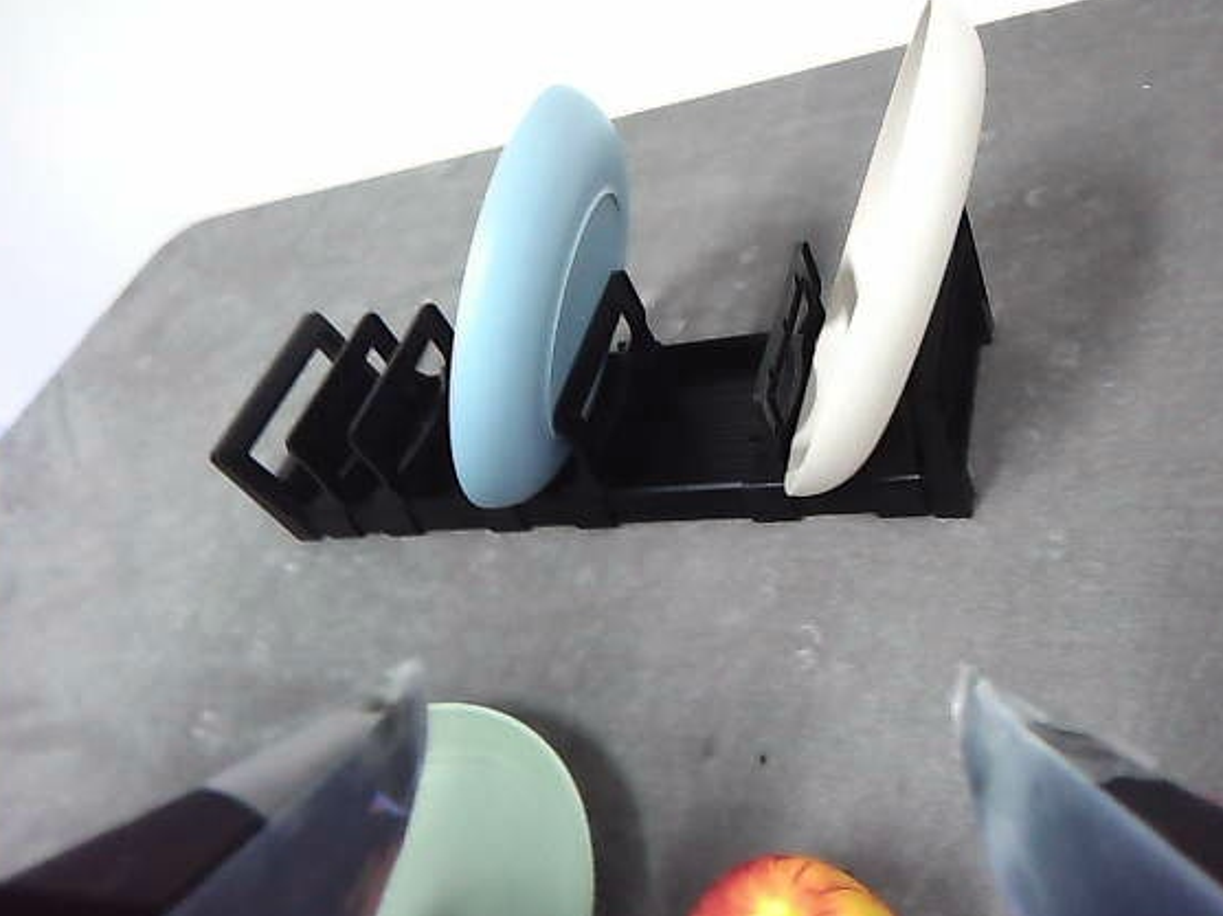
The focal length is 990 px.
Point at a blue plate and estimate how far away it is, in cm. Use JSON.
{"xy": [536, 288], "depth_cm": 39.2}
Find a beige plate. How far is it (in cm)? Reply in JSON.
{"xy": [901, 249], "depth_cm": 31.0}
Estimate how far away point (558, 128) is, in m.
0.406
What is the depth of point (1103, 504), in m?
0.407
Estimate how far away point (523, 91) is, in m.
0.811
